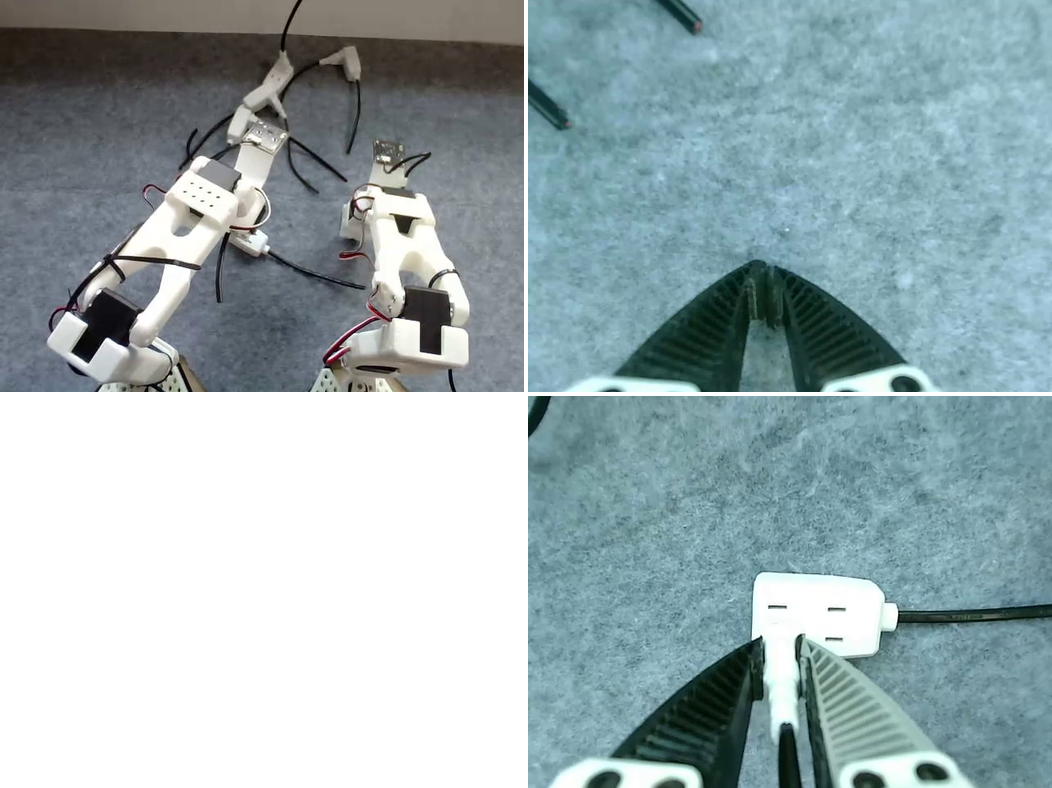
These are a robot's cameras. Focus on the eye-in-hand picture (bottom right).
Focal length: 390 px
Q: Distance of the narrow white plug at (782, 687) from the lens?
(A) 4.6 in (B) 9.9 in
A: A
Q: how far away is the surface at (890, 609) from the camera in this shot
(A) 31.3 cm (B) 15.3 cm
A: B
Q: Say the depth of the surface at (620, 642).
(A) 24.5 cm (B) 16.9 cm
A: B
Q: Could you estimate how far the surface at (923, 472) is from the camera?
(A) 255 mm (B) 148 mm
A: B
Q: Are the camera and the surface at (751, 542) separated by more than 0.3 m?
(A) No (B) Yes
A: A
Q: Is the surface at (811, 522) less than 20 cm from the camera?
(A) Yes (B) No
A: A
